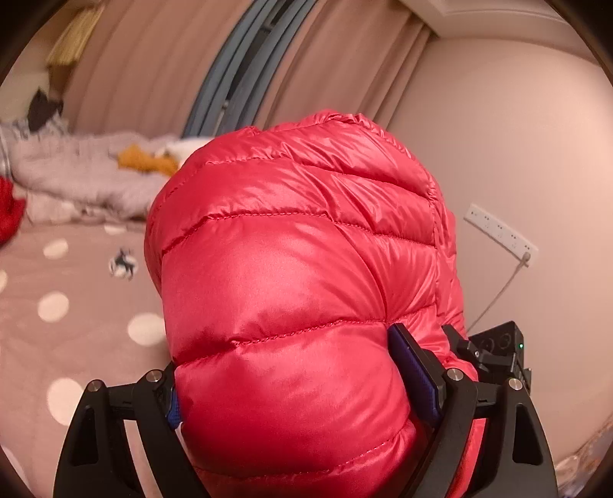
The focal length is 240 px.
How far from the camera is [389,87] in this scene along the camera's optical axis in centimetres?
127.5

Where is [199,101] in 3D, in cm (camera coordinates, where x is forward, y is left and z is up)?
(103.1, 61.6, 92.5)

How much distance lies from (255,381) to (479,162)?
4.255ft

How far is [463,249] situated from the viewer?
0.930 meters

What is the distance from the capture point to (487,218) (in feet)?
2.720

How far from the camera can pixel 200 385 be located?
70 mm

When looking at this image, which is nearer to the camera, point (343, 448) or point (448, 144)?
point (343, 448)

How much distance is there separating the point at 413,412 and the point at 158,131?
1593 millimetres

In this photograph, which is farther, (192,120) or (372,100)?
(372,100)

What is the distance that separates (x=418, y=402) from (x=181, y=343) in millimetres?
95

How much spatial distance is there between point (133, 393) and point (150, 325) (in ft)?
1.179

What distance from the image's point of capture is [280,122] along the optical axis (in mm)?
1270

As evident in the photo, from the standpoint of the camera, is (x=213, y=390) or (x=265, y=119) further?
(x=265, y=119)

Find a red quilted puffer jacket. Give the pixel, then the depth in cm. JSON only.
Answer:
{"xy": [299, 276], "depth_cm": 8.5}

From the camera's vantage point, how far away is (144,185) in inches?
22.76

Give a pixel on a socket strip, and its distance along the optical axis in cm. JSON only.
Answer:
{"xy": [502, 234], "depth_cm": 75.9}

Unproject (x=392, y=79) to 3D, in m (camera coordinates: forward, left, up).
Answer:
(1.235, -0.619, 1.307)

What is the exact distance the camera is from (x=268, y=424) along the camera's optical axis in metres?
0.060

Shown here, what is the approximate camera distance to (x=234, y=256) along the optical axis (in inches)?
3.33
